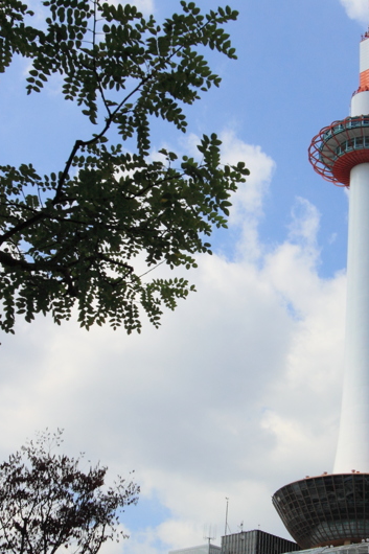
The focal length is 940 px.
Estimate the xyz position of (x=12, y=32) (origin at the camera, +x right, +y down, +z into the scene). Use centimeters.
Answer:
(-178, -253, 983)

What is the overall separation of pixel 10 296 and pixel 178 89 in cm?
293

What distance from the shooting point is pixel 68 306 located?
10420 mm

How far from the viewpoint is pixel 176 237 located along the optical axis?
966 cm

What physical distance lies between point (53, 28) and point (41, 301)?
2.86 metres

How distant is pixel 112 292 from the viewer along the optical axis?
10467 mm

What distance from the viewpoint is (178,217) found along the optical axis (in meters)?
9.54

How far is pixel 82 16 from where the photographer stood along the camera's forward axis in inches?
369

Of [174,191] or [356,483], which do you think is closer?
[174,191]

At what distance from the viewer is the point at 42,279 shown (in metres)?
9.96

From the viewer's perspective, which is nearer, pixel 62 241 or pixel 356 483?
pixel 62 241

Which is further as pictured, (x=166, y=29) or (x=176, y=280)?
(x=176, y=280)

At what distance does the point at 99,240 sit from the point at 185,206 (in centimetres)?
97

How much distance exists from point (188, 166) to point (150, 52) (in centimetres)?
119

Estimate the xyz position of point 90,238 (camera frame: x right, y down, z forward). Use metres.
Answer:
(-0.93, -0.38, 9.33)

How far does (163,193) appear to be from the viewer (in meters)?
9.43

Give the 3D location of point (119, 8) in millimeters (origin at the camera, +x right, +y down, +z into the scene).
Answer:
(-653, -2715, 9544)

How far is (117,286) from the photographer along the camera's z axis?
10.2 metres

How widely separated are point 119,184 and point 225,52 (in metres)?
1.93

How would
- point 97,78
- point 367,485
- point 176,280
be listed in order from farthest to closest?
point 367,485, point 176,280, point 97,78

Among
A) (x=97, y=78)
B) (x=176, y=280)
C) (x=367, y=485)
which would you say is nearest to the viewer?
(x=97, y=78)

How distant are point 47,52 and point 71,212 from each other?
1656mm

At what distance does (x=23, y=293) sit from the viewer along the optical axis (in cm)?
1015
